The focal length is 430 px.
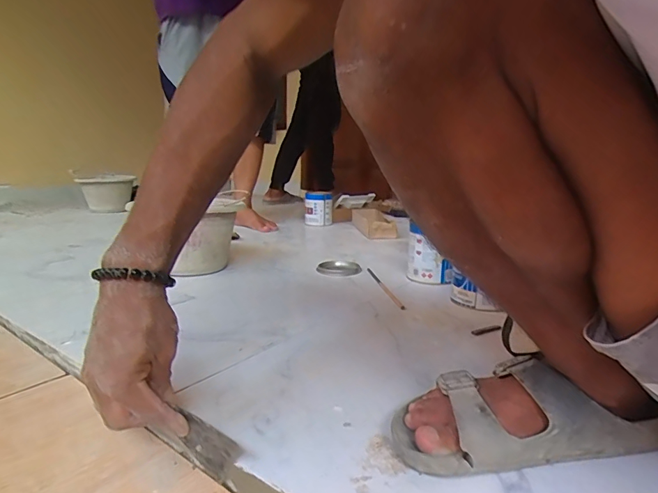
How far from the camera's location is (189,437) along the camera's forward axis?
0.38m

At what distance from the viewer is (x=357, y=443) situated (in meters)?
0.39

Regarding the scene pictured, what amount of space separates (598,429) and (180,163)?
412 mm

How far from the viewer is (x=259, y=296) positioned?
32.14 inches

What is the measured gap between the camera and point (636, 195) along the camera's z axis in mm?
226

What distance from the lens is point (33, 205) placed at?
1.92m

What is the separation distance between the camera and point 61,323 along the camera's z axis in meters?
0.64

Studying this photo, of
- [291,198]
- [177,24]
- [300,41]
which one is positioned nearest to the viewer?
[300,41]

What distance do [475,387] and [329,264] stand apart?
63.5cm

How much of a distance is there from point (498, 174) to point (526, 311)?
0.15 meters

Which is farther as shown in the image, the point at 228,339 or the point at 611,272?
the point at 228,339

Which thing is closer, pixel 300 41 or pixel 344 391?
pixel 300 41

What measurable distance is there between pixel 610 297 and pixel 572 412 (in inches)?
4.87

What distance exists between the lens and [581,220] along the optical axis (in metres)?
0.24

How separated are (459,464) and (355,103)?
295 mm

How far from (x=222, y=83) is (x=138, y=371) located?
0.781 feet

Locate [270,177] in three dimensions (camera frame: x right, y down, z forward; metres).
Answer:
(-0.334, -0.394, 2.413)

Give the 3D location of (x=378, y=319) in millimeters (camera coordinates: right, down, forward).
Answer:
(81, 119, 690)

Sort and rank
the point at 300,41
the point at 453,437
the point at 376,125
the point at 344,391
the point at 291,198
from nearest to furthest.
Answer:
1. the point at 376,125
2. the point at 300,41
3. the point at 453,437
4. the point at 344,391
5. the point at 291,198

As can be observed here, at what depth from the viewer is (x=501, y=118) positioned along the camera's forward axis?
0.21m

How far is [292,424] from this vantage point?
41.4 centimetres

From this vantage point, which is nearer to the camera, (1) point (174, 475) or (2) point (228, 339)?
(1) point (174, 475)

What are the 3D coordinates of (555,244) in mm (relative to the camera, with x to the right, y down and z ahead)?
(129, -1, 242)
